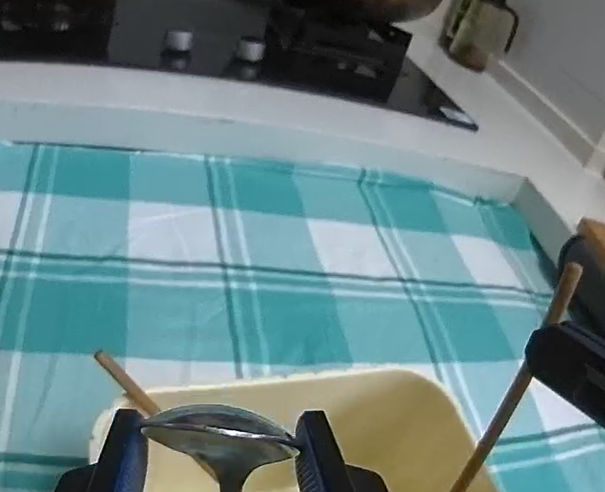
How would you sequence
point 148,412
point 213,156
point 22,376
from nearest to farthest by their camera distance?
1. point 148,412
2. point 22,376
3. point 213,156

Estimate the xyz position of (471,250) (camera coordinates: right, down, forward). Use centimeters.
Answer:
(19.0, 0.2, 57.3)

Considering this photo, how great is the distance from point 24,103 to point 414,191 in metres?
0.436

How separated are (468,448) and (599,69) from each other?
32.02 inches

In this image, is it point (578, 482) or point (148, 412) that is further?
point (578, 482)

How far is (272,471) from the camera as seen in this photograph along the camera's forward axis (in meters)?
0.280

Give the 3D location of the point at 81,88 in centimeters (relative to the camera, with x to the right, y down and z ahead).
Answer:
(-21.6, -16.3, 48.2)

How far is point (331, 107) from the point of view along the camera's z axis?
61.1 cm

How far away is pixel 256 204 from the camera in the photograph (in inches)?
19.83

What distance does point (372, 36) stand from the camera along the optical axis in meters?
0.748

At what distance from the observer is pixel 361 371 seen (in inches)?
8.85

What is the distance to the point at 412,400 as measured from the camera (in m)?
0.237

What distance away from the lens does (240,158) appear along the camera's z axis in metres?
0.544

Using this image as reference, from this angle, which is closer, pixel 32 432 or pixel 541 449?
pixel 32 432

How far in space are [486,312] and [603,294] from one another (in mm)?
157

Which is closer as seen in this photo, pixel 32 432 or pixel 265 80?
pixel 32 432

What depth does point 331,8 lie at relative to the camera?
2.241ft

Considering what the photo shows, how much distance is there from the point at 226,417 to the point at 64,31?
2.049ft

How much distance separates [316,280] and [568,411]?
267 millimetres

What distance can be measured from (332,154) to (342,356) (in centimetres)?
25.4

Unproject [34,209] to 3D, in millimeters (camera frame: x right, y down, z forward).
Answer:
(-225, -35, 406)

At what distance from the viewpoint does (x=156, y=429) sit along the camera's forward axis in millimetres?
100

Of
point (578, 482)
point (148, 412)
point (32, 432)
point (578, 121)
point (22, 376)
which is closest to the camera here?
point (148, 412)
